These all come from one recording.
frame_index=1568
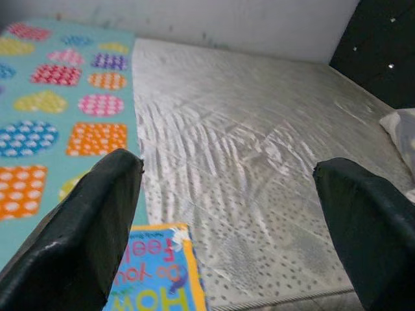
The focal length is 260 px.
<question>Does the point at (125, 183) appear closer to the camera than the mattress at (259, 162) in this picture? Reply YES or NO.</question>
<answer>YES</answer>
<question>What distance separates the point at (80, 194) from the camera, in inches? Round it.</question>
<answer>approximately 3 inches</answer>
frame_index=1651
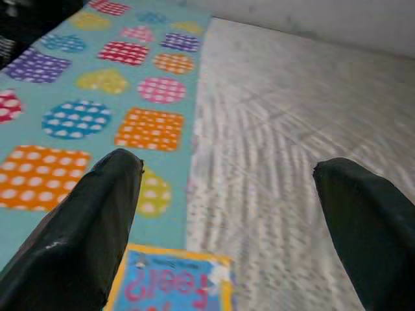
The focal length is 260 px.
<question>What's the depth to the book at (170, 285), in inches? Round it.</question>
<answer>approximately 14 inches</answer>
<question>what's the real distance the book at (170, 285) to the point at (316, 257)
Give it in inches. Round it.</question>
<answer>approximately 10 inches</answer>
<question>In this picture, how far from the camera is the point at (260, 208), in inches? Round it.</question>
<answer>approximately 19 inches</answer>
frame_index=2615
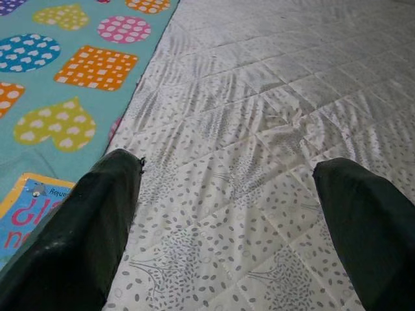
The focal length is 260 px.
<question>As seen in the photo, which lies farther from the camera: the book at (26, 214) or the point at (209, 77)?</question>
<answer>the point at (209, 77)</answer>
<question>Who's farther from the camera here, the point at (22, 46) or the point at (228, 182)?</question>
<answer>the point at (22, 46)</answer>
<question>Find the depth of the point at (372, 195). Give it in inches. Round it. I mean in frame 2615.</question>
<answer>approximately 3 inches</answer>
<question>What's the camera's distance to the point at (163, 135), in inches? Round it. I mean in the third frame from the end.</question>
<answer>approximately 28 inches</answer>
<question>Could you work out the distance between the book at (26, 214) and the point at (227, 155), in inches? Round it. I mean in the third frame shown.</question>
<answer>approximately 12 inches</answer>
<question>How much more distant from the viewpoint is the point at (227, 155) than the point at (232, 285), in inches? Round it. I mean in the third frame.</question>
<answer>approximately 5 inches</answer>
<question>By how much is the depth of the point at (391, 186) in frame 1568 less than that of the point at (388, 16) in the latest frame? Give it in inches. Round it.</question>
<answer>37 inches</answer>
